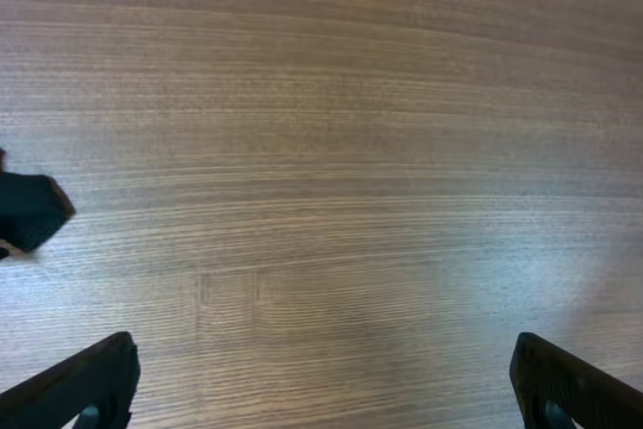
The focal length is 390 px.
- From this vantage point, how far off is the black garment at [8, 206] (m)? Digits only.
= 0.218
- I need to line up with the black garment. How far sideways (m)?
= left: 0.182
